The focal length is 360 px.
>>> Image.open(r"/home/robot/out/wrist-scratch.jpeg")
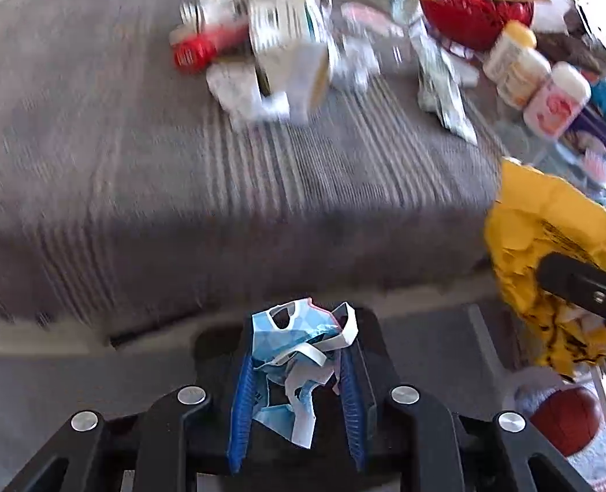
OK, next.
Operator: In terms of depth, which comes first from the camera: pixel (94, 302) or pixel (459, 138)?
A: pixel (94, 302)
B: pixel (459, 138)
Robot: A
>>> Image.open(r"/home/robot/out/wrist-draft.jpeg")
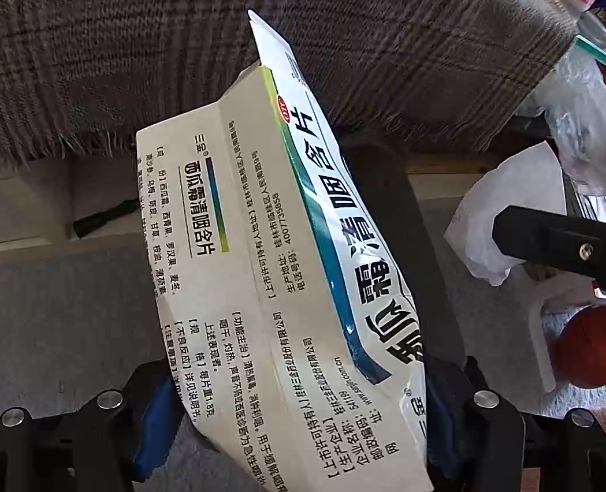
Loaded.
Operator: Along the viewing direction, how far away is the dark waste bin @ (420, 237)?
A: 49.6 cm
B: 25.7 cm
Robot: B
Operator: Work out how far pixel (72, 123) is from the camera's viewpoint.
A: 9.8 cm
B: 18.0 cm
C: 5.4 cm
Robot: B
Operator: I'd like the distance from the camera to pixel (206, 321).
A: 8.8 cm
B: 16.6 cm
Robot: A
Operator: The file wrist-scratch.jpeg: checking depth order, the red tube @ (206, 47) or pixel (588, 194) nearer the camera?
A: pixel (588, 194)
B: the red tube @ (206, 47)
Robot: B
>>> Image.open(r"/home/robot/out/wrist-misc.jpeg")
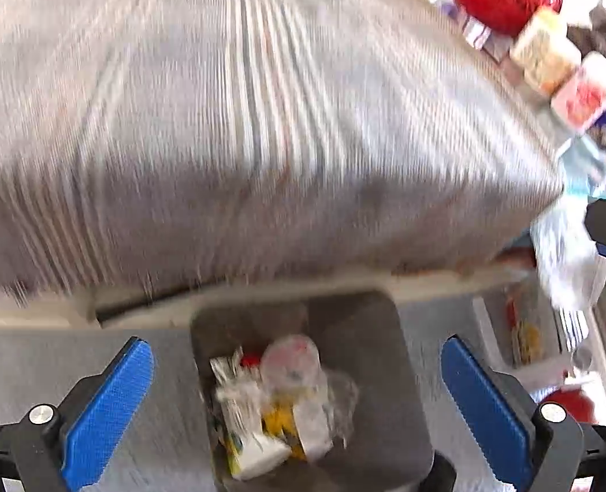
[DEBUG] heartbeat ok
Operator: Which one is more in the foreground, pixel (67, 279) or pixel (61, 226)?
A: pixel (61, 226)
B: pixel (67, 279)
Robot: A
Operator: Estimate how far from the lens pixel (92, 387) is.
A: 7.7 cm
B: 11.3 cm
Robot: A
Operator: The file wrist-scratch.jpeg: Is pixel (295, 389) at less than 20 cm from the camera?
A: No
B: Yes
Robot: B
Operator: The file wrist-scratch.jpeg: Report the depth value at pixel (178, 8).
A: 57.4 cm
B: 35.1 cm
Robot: B
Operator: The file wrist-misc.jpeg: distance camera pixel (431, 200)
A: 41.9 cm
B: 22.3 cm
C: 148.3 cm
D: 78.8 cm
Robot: B
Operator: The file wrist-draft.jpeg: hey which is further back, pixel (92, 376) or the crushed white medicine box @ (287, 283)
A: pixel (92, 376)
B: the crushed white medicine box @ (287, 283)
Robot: A
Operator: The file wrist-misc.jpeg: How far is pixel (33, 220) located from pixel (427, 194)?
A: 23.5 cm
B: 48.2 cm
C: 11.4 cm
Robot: A
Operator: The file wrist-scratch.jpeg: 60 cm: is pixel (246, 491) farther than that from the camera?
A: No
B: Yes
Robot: A
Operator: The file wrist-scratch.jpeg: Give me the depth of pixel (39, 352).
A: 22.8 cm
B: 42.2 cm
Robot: B
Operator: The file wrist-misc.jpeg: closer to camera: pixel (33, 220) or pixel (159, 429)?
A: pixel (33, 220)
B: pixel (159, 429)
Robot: A
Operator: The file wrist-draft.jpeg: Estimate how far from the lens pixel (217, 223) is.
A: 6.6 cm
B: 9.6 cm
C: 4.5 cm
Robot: B
